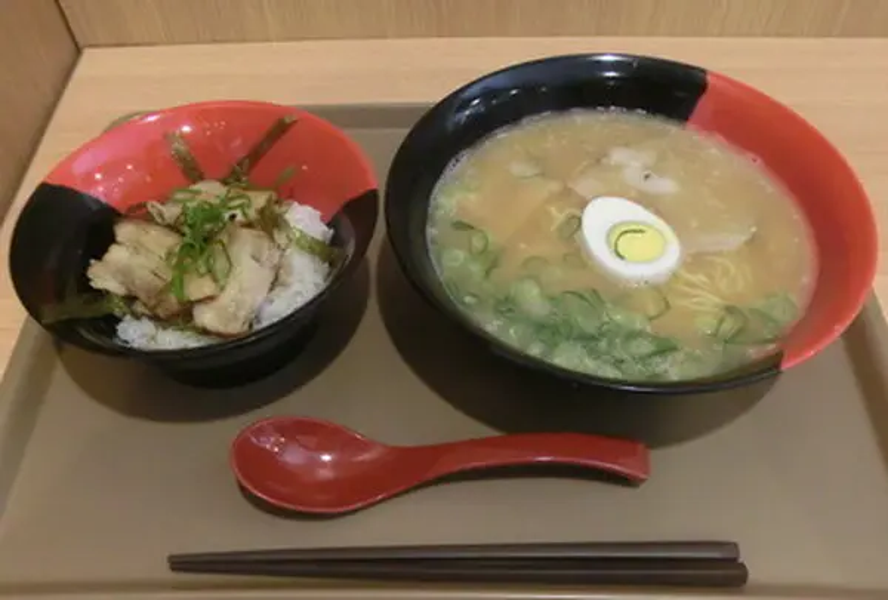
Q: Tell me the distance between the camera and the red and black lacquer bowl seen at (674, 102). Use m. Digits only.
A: 0.672
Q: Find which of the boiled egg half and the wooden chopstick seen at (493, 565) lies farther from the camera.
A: boiled egg half
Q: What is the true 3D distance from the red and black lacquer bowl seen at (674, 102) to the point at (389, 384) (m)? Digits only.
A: 0.190
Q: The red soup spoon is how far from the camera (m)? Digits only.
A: 0.581
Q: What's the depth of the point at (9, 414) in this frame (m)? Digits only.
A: 0.604
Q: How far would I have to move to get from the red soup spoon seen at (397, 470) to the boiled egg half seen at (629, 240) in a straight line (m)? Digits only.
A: 0.149
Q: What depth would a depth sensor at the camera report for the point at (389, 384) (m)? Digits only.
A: 0.618
